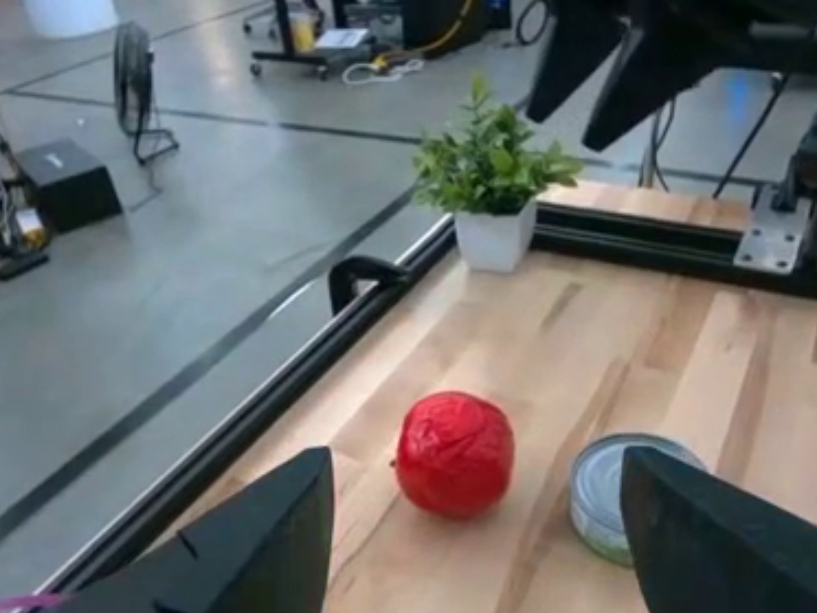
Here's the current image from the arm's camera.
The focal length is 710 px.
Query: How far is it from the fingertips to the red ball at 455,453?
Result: 321 mm
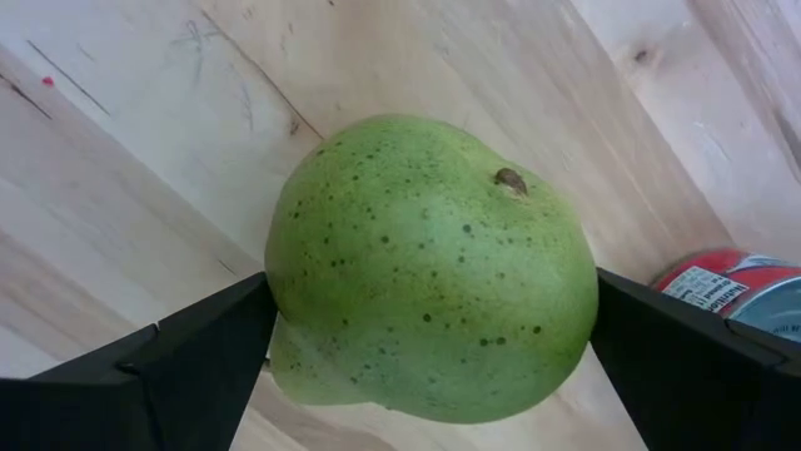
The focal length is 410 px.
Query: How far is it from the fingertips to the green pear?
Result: 33 mm
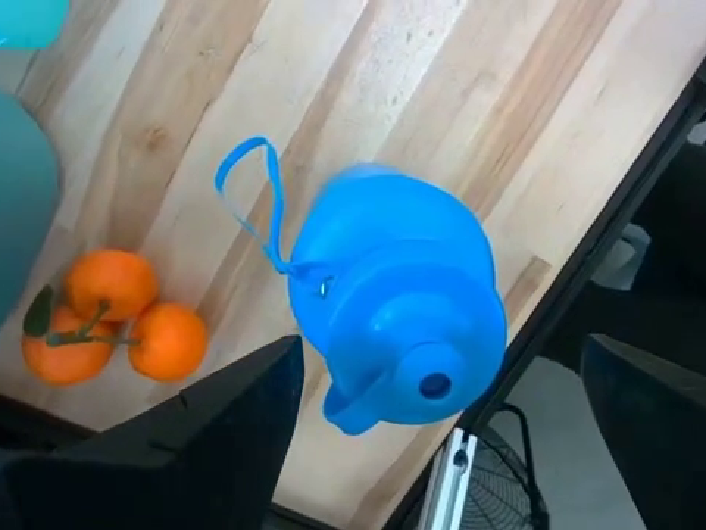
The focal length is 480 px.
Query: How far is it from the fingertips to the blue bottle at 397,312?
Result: 14 mm
